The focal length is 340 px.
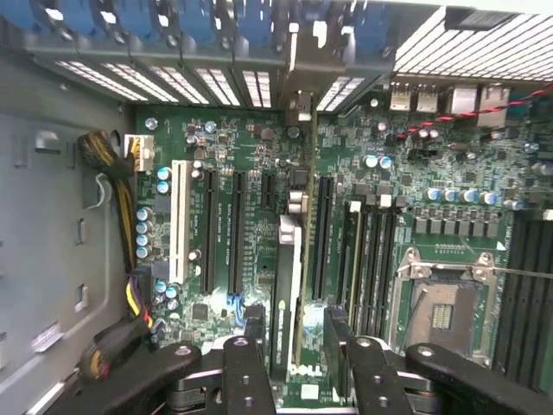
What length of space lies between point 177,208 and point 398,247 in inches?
6.37

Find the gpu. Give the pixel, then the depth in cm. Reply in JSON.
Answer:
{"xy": [287, 276], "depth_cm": 17.6}

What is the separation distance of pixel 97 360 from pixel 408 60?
0.236m

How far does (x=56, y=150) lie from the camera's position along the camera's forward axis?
0.165 m

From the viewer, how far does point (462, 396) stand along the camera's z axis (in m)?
0.084

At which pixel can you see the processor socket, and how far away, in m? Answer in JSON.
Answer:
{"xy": [441, 303], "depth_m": 0.253}

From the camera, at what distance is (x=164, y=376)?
8.7 centimetres

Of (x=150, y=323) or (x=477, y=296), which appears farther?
(x=477, y=296)

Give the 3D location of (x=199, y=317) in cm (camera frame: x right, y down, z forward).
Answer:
(-5.8, 8.0, 25.6)

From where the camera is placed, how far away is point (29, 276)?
15.2cm

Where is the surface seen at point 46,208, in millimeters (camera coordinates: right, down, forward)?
(-109, -1, 160)

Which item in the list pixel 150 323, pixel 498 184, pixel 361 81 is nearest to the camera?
pixel 361 81

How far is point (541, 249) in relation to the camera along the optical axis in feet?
0.811

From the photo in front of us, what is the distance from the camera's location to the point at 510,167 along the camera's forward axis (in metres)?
0.243

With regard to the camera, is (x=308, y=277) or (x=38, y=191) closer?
(x=38, y=191)

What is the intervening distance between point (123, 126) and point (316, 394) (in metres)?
0.245

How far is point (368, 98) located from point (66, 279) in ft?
0.706

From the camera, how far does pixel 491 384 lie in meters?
0.083

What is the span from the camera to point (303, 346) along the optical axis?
0.849ft
